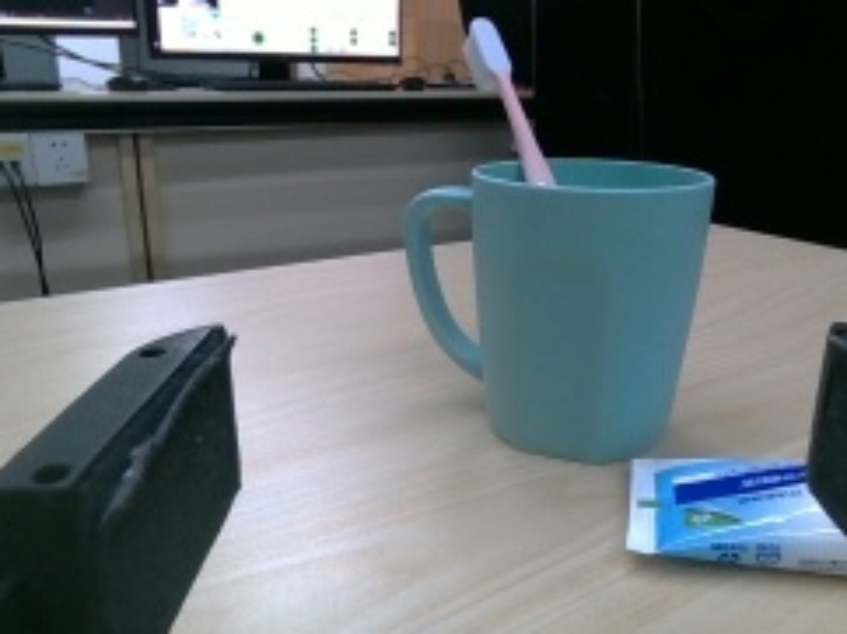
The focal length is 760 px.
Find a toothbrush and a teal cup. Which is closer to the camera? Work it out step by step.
Toothbrush: pixel (488, 54), depth ≈ 32.1 cm
Teal cup: pixel (589, 243), depth ≈ 24.5 cm
Depths: 24.5 < 32.1
Closer to the camera: teal cup
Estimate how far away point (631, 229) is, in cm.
24.2
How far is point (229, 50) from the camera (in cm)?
168.7
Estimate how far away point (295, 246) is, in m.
1.614
